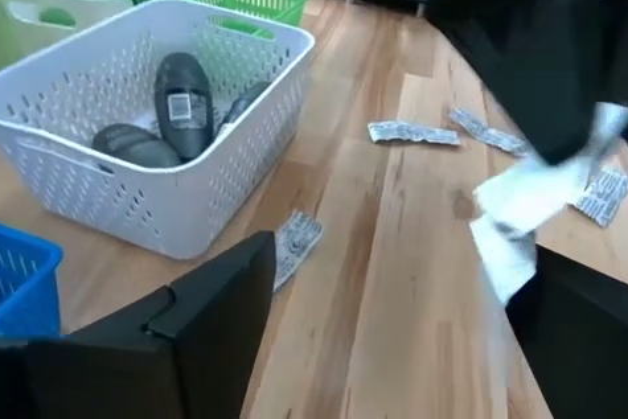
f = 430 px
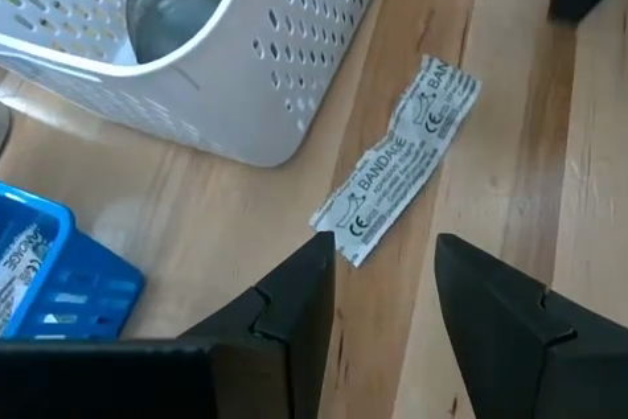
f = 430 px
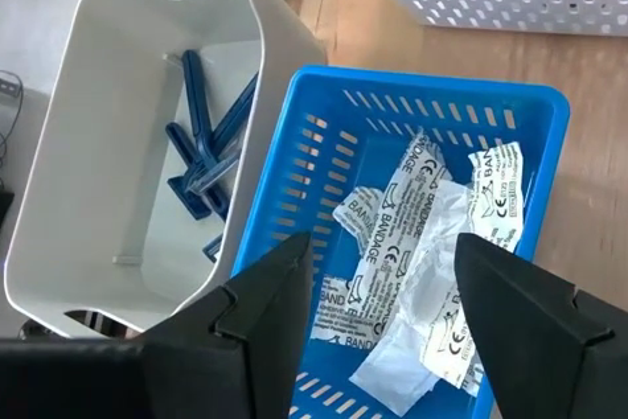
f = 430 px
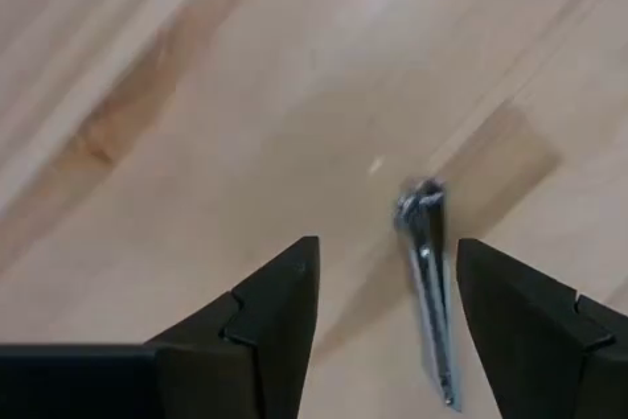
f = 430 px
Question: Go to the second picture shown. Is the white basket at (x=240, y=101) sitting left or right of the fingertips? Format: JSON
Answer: {"value": "left"}

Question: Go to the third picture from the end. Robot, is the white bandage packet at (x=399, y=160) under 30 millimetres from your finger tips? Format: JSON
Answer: {"value": false}

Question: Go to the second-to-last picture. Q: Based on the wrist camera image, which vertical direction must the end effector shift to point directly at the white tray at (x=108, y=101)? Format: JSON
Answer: {"value": "up"}

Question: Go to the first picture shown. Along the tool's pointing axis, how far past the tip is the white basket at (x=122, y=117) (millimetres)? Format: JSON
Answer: {"value_mm": 251}

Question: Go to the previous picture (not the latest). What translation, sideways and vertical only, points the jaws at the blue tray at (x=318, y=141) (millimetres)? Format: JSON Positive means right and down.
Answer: {"right_mm": -25, "down_mm": -5}

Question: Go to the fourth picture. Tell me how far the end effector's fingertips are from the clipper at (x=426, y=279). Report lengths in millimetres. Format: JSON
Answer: {"value_mm": 48}

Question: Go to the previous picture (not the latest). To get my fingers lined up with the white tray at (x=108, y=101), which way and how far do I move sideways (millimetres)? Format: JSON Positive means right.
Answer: {"right_mm": -165}

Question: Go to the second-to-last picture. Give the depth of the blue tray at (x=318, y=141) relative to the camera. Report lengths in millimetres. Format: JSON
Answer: {"value_mm": 203}

